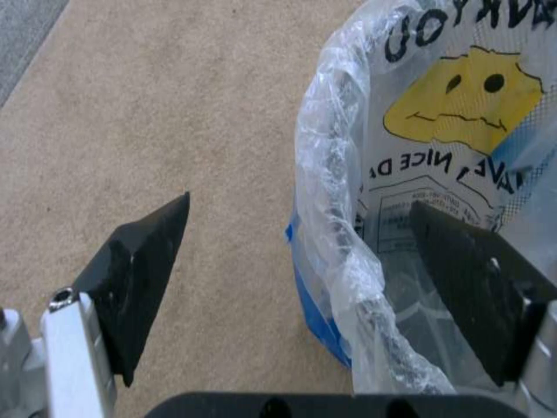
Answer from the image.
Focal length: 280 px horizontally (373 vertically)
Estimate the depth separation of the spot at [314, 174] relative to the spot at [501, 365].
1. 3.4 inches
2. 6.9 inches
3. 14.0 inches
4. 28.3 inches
1

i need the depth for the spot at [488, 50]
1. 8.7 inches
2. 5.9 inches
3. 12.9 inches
1

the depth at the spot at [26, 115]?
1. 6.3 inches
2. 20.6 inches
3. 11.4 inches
2

